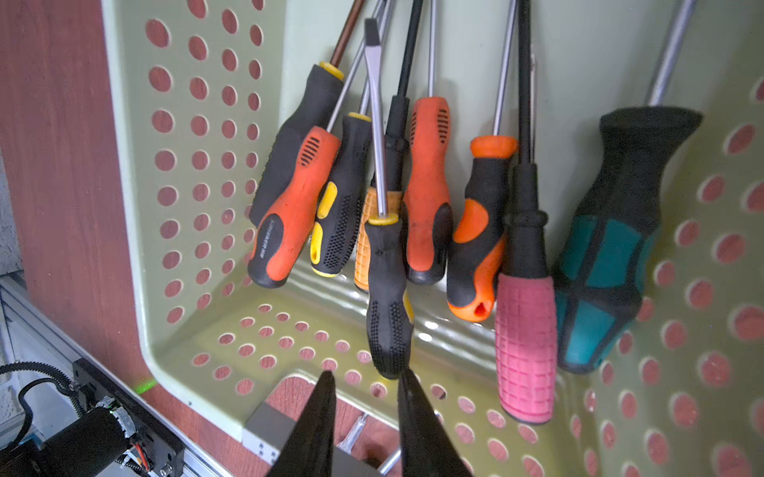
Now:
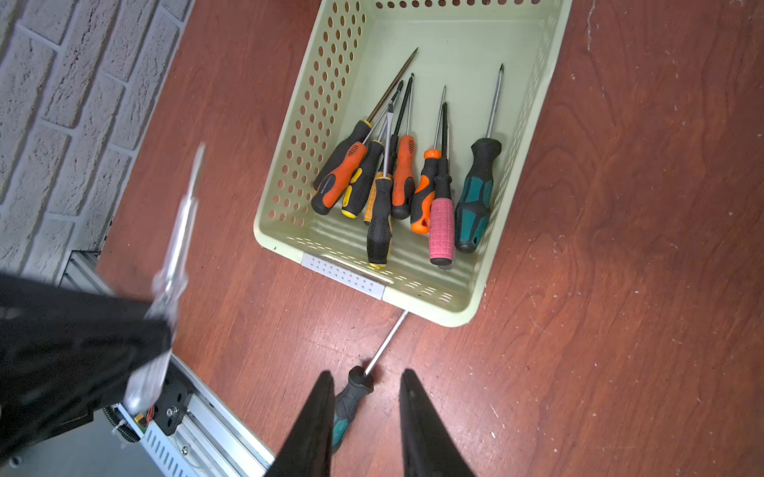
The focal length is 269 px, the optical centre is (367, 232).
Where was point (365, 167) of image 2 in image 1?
[341, 181]
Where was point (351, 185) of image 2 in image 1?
[320, 223]
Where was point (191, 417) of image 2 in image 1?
[192, 470]
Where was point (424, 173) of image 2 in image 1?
[473, 194]
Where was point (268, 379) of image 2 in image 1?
hidden
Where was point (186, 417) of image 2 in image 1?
[187, 471]
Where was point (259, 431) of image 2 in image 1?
out of view
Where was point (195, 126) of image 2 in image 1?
[52, 89]
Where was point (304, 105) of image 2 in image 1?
[161, 67]
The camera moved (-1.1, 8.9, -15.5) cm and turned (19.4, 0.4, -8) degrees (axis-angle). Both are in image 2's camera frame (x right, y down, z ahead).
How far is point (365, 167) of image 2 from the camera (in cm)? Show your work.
Same point in image 1: (341, 181)
Lens distortion: small
Without the rotation = (341, 181) rotated by (-19.4, -0.4, 8) degrees = (340, 269)
Parallax in y = 269 - 167 = 102 px
Pixels from centre = 269 - 232 = 37 px
Depth = (focal length * move down - pixels from centre * move ahead) / parallax = (269 * 8.9 - 37 * (-15.5)) / 102 = (2394.1 - (-573.5)) / 102 = 2967.6 / 102 = 29.1 cm
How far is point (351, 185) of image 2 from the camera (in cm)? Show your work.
Same point in image 1: (320, 223)
Lens distortion: small
Without the rotation = (320, 223) rotated by (-19.4, -0.4, 8) degrees = (311, 309)
Parallax in y = 309 - 185 = 124 px
Pixels from centre = 309 - 232 = 77 px
Depth = (focal length * move down - pixels from centre * move ahead) / parallax = (269 * 8.9 - 77 * (-15.5)) / 124 = (2394.1 - (-1193.5)) / 124 = 3587.6 / 124 = 28.9 cm
